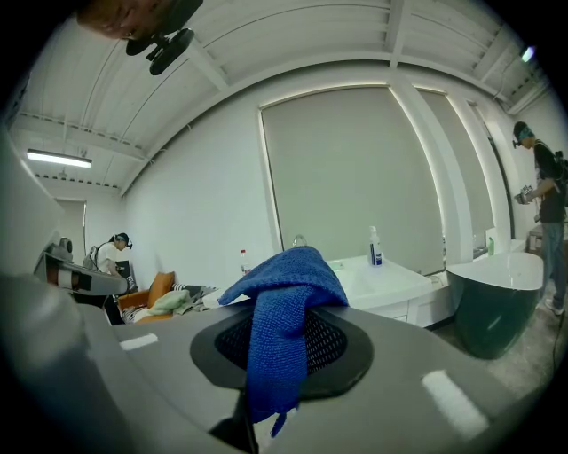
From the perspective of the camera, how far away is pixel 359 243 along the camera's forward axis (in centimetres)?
99.6

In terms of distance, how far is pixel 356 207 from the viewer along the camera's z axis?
1.000 meters

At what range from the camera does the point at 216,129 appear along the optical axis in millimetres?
1231

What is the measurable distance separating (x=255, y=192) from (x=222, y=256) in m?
0.651

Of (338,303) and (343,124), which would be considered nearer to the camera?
(338,303)

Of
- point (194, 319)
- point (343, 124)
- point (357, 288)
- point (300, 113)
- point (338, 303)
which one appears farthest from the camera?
point (300, 113)

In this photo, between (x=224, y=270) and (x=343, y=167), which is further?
(x=224, y=270)

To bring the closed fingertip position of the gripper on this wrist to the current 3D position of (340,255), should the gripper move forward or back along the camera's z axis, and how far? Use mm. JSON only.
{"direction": "forward", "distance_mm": 934}

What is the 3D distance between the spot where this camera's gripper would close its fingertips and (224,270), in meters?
1.231

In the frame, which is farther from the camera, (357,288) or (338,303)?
(357,288)

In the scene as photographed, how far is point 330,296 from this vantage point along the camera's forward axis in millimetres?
84

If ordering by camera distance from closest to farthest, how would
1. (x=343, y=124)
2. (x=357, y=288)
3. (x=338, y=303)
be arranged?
(x=338, y=303), (x=357, y=288), (x=343, y=124)

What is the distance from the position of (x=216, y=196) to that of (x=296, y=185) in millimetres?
770

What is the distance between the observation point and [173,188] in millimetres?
1408

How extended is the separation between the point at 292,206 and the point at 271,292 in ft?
3.601

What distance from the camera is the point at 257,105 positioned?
1.165 metres

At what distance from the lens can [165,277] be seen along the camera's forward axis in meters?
1.289

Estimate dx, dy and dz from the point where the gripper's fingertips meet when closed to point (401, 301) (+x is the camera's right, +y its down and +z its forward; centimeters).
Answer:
(43.2, 21.0, 25.1)

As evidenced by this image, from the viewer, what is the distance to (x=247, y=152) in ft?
3.653

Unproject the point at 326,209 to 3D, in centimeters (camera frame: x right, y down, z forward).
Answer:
(34.5, -16.3, 106.9)

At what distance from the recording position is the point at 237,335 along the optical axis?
6.4 cm

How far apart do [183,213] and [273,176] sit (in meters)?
1.114

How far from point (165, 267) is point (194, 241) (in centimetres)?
82.0

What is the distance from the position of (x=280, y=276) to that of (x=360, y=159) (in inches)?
50.08

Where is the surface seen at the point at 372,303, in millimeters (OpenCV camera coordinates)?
(304, 256, 379)

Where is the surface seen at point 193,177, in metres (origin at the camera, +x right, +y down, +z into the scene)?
(-1.035, -0.588, 1.297)

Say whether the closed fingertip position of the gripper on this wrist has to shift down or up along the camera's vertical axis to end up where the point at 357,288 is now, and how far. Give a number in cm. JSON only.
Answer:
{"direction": "down", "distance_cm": 18.8}
